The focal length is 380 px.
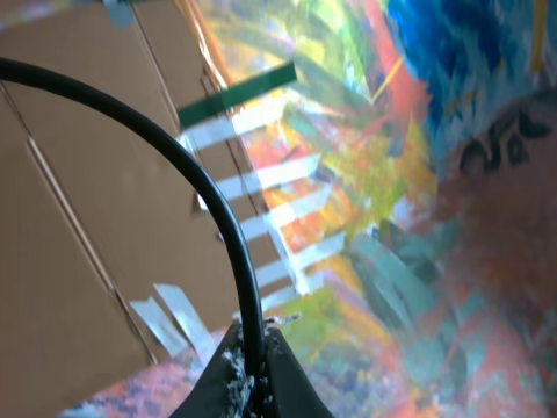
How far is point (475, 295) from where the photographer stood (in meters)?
1.22

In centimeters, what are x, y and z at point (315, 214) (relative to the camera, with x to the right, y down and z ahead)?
(9.6, 1.4, 101.2)

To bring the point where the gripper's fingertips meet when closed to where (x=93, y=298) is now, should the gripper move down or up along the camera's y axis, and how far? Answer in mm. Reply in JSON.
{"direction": "down", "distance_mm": 174}

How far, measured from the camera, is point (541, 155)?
4.042 ft

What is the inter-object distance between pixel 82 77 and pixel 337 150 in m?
0.63

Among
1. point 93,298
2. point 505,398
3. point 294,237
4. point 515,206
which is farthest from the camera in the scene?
point 505,398

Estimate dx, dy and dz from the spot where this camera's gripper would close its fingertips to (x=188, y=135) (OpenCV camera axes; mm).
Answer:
(-204, -205, 774)

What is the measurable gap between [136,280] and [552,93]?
1.35 meters

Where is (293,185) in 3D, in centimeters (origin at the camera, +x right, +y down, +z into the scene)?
(3.6, -6.1, 97.9)

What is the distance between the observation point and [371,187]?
1.06m

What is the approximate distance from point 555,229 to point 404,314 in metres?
0.61

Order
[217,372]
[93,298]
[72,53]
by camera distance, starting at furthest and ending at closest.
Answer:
[93,298] > [72,53] > [217,372]

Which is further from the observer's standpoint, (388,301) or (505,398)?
(505,398)

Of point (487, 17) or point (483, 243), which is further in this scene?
point (483, 243)

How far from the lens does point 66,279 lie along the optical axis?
823 mm

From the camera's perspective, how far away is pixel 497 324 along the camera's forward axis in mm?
1263

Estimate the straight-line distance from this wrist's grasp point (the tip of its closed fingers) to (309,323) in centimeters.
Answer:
99.9

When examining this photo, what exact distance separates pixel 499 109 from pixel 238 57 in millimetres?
808

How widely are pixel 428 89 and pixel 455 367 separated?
870 millimetres

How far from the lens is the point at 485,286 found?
1230 millimetres

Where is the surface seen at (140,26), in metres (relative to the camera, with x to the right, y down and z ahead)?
(-0.299, -0.397, 0.801)

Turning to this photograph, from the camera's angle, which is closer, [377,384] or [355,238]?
[355,238]

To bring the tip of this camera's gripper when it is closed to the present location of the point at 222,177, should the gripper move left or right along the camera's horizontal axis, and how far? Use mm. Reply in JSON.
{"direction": "left", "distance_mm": 132}

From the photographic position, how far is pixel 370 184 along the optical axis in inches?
41.59

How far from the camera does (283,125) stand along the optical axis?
94.8cm

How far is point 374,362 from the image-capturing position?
113.5cm

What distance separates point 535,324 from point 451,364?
1.139ft
